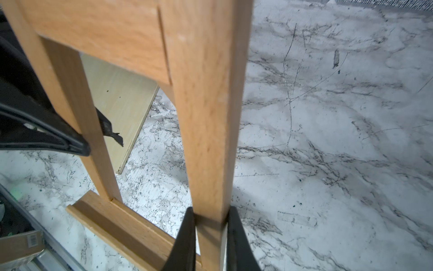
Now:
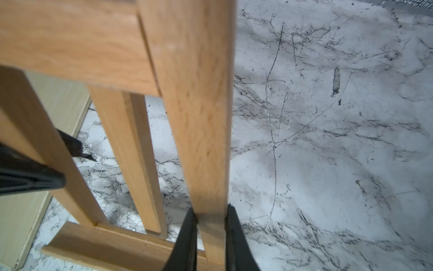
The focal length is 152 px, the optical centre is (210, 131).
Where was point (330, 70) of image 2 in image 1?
[331, 51]
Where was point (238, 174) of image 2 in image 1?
[264, 118]
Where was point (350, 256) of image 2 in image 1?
[347, 170]
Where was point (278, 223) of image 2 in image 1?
[293, 148]
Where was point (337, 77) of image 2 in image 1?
[337, 55]
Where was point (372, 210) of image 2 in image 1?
[365, 140]
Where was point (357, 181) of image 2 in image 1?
[353, 122]
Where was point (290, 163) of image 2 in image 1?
[301, 111]
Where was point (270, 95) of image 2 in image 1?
[286, 69]
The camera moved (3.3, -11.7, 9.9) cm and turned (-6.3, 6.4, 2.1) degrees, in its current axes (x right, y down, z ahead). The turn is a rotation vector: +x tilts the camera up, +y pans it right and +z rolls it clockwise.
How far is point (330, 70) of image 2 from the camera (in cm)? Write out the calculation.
In image 1: (331, 51)
Lens distortion: small, but non-square pixels can throw off triangulation
Depth ≈ 23.3 cm
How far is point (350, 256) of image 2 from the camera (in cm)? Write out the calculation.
In image 1: (347, 170)
Lens distortion: small, but non-square pixels can throw off triangulation
Depth ≈ 18.2 cm
